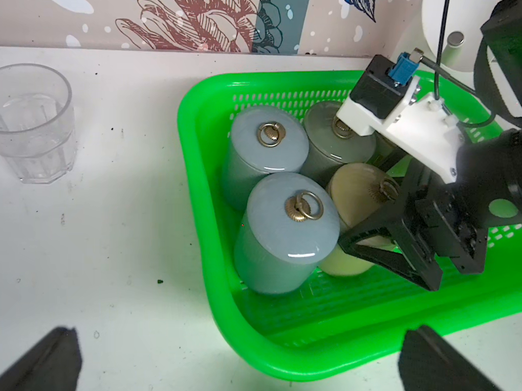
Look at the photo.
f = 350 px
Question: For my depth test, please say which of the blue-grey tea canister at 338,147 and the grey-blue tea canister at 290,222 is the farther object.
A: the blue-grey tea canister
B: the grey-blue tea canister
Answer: A: the blue-grey tea canister

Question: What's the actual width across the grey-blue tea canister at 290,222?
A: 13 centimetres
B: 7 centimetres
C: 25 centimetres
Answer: B: 7 centimetres

